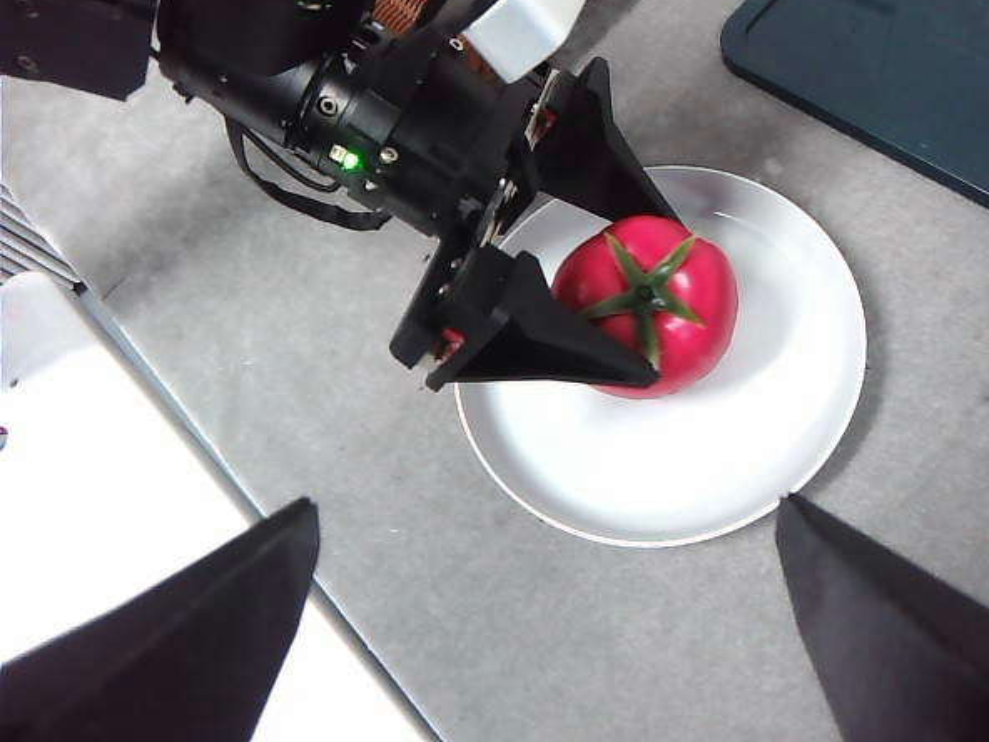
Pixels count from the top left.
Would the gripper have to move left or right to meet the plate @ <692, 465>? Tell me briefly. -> Hmm, right.
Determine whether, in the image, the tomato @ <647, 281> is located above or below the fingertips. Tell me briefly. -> In the image, the tomato @ <647, 281> is above the fingertips.
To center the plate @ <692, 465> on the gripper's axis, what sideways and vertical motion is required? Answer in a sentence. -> It's 62 mm to the right and 98 mm down in the gripper's frame.
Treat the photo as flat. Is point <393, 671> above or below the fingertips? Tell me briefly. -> Point <393, 671> appears below the fingertips in the photo.
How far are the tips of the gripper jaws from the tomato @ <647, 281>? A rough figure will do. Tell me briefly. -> It's 174 mm.
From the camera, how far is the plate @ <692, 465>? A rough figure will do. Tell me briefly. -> Somewhere near 327 mm.
